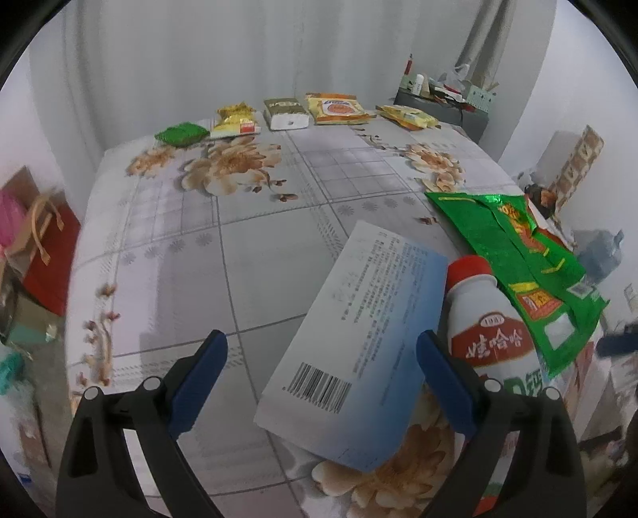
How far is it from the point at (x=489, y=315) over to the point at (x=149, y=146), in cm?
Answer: 44.3 centimetres
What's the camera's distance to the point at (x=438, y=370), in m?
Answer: 0.084 metres
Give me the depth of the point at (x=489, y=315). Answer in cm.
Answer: 11.0 centimetres
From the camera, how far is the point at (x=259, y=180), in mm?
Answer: 230 millimetres
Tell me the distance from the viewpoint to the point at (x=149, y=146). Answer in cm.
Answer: 27.2 centimetres
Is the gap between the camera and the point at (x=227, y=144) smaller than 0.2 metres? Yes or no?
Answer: no
